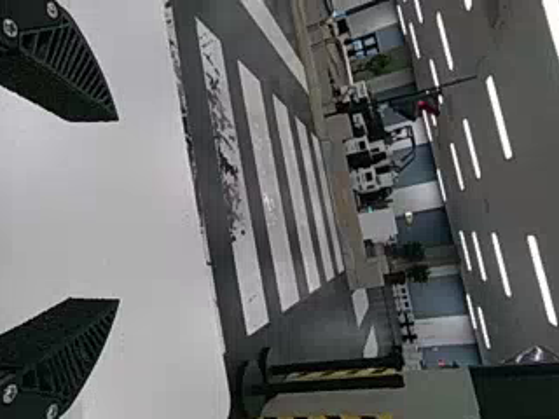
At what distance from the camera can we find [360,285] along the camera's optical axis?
645.4 centimetres

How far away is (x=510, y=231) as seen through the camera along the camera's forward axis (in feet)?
22.028

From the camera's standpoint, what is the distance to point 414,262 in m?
14.644

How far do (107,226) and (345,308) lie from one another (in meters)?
5.612

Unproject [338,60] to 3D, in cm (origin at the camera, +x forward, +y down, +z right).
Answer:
(1088.8, -424.4, 163.5)

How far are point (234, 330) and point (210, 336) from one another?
1.777m

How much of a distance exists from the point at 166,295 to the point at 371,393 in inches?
91.05

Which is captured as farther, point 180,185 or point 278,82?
point 278,82

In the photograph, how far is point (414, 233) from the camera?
49.078 ft

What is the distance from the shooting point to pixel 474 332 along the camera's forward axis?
1379.7 cm

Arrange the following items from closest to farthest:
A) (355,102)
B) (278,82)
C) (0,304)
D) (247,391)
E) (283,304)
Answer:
1. (0,304)
2. (247,391)
3. (283,304)
4. (278,82)
5. (355,102)

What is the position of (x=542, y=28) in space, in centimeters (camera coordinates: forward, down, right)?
(397.0, -180.4, 260.5)

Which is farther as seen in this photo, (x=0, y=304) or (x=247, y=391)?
(x=247, y=391)

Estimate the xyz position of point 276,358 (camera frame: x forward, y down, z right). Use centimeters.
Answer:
(277.0, 108.9, -2.5)

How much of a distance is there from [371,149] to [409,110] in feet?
11.073

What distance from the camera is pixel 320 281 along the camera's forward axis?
15.167ft

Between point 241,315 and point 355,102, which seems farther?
point 355,102

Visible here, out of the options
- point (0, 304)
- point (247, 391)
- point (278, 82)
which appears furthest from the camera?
point (278, 82)

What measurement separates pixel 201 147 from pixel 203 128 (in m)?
0.158

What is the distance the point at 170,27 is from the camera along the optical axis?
2.270 meters

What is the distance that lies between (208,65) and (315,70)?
451.6cm

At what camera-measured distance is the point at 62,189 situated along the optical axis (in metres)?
0.377

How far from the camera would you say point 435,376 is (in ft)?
8.334
